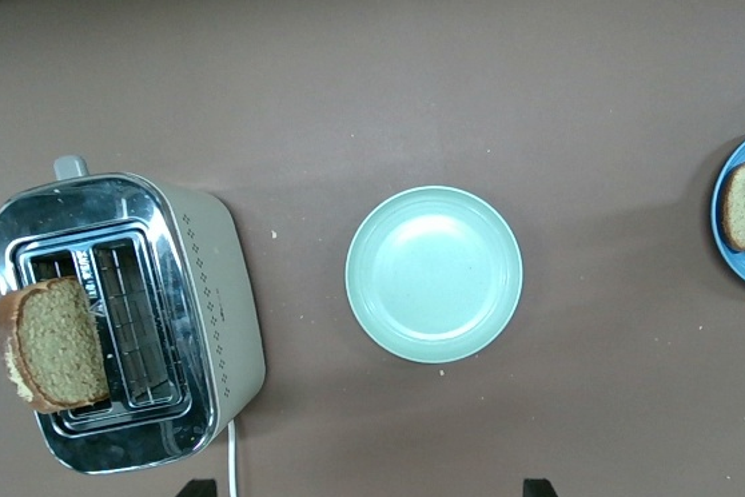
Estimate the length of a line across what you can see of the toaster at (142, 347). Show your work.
Actual span ≈ 24.5 cm
Endpoints: (94, 175), (174, 460)
Span in the image = sqrt((174 - 94)^2 + (460 - 175)^2) = 296 px
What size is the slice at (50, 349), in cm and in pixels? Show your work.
Actual span ≈ 10.0 cm
Endpoints: (33, 285), (66, 407)
Span in the image = sqrt((66 - 33)^2 + (407 - 285)^2) = 126 px
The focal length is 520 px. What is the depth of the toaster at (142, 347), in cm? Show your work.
Distance = focal length * actual span / span in the image = 520 * 24.5 / 296 = 43.0 cm
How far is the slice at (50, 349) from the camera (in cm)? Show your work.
Distance = focal length * actual span / span in the image = 520 * 10.0 / 126 = 41.3 cm
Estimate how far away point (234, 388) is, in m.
0.49
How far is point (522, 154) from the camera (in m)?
0.59
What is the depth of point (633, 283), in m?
0.61
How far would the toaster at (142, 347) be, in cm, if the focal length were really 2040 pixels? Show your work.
Distance = focal length * actual span / span in the image = 2040 * 24.5 / 296 = 168.9 cm
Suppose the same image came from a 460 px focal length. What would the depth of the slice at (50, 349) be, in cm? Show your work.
Distance = focal length * actual span / span in the image = 460 * 10.0 / 126 = 36.5 cm
